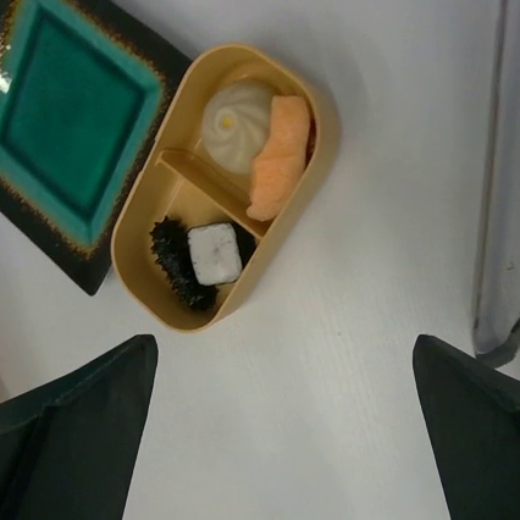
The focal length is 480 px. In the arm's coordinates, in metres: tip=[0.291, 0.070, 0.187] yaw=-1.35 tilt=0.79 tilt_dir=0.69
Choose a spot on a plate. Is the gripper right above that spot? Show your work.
Plate: pixel (66, 88)
Spot straight below the gripper: (402, 266)
Gap right in the picture ≈ -0.263 m
Gap up in the picture ≈ 0.131 m
Picture right, in the arm's axes = (cos(yaw), sin(yaw)) = (cos(-1.35), sin(-1.35)) = (0.219, -0.976)
Picture up, in the arm's axes = (-sin(yaw), cos(yaw)) = (0.976, 0.219)
Move = gap right * picture right + gap up * picture up = -0.263 * (0.219, -0.976) + 0.131 * (0.976, 0.219) = (0.070, 0.285) m
Goal = tip + move = (0.291, 0.070) + (0.070, 0.285) = (0.361, 0.355) m
Distance to move = sqrt(0.070^2 + 0.285^2) = 0.293 m
Lined up (within 0.02 m)? 0.293 >= 0.02, so no
